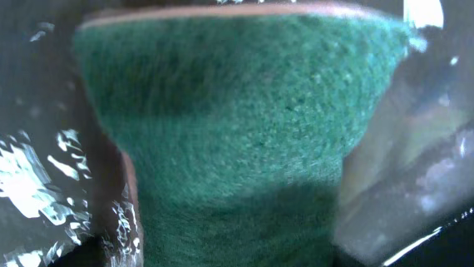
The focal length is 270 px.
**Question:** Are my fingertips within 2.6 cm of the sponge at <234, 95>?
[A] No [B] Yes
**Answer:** [A] No

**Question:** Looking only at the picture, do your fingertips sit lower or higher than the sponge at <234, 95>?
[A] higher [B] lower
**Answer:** [B] lower

